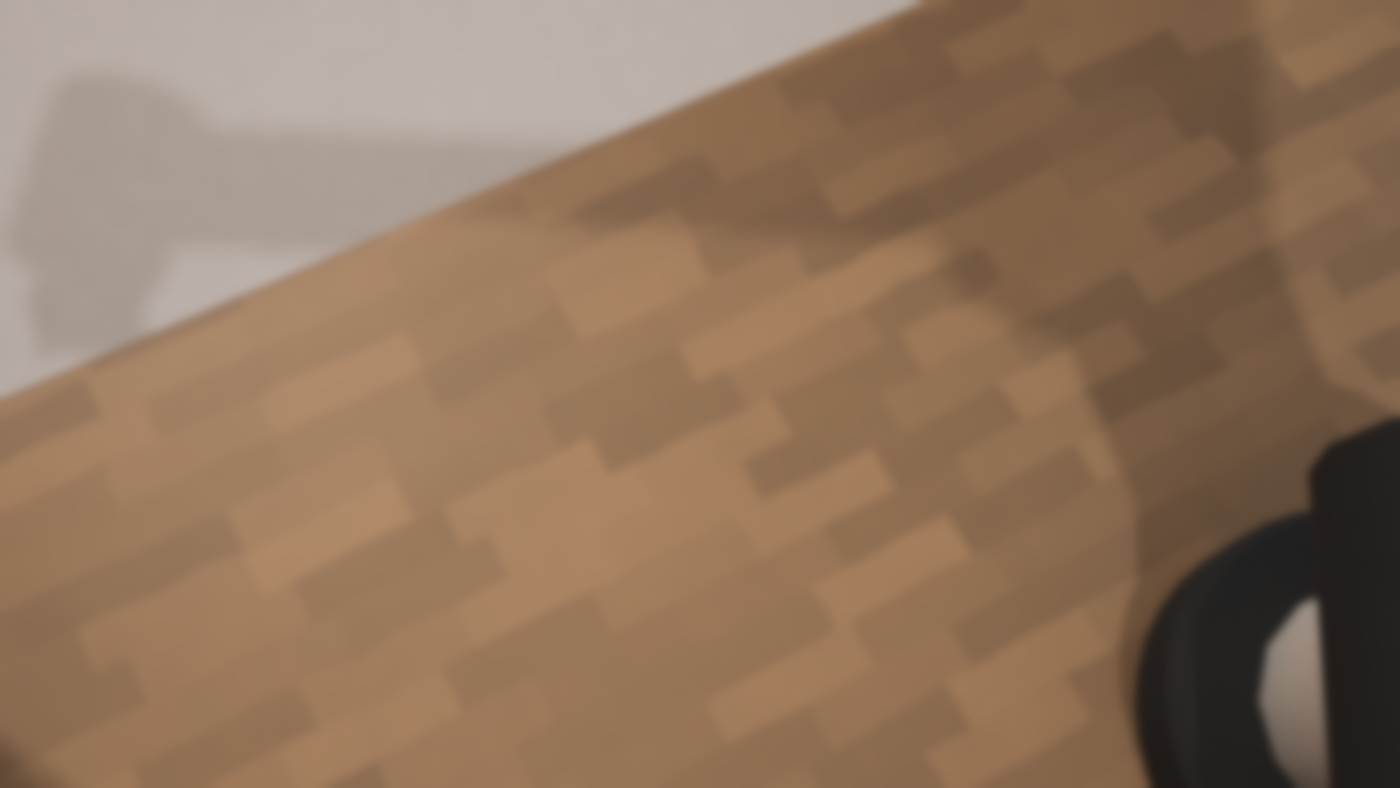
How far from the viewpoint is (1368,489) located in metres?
0.342

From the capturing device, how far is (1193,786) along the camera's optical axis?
40.0cm

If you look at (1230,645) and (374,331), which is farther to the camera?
(374,331)

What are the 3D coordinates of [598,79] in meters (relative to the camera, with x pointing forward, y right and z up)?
(1.396, -0.103, 0.319)

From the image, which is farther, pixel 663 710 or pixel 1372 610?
pixel 663 710

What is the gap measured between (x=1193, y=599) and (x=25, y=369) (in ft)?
3.701

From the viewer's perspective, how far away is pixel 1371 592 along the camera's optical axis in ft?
1.095

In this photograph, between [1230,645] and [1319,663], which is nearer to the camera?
[1319,663]

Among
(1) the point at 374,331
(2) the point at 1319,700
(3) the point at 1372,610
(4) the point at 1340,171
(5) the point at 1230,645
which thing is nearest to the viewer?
(3) the point at 1372,610

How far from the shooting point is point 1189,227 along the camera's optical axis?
0.505m

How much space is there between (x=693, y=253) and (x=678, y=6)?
1010 mm

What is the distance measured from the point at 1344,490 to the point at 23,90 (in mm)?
1340

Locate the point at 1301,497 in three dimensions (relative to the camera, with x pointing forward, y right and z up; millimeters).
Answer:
(469, 205, -35)

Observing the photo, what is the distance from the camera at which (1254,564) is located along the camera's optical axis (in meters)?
0.422

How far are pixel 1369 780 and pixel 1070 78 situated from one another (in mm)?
294

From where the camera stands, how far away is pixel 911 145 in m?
0.511

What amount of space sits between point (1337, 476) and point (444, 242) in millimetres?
296

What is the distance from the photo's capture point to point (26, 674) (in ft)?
1.387

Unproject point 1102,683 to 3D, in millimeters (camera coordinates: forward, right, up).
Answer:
(442, 129, -93)

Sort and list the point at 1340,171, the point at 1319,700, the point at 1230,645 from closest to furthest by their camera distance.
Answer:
the point at 1319,700
the point at 1230,645
the point at 1340,171

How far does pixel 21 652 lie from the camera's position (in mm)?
425

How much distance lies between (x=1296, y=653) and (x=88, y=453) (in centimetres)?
37.8

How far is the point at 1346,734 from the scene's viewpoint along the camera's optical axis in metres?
0.334
